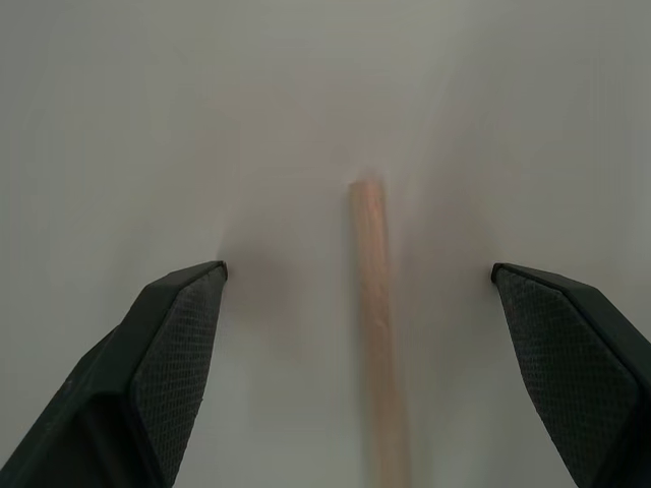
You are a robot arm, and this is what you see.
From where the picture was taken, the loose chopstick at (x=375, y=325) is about 11.6 cm away.
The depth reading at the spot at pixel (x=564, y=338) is 7.3 cm.
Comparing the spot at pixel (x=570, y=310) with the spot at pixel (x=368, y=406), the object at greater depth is the spot at pixel (x=368, y=406).
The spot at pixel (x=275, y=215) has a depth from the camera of 11.6 cm.
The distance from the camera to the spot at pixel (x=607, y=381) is 6.2 cm.
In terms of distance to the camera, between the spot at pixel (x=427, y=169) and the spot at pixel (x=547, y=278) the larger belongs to the spot at pixel (x=427, y=169).
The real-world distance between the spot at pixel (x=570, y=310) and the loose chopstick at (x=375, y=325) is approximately 5.5 cm.
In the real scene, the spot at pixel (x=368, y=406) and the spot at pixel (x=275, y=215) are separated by 6.3 cm, point to point.
